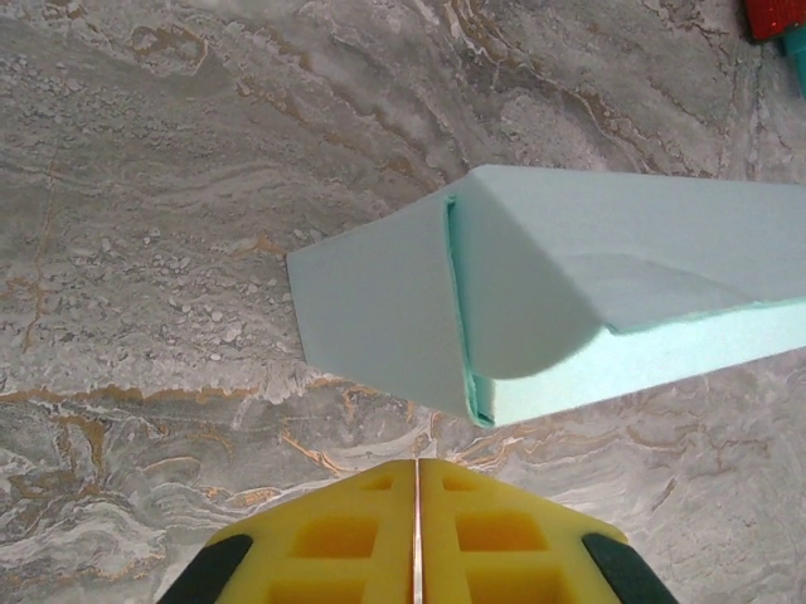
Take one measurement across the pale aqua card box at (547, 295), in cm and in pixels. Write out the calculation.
True span ~ 4.5 cm
Endpoints: (547, 169), (547, 413)
Span in the image = 413 - 169 = 244 px
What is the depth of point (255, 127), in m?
0.17
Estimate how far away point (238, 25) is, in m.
0.17
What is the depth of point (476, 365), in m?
0.09
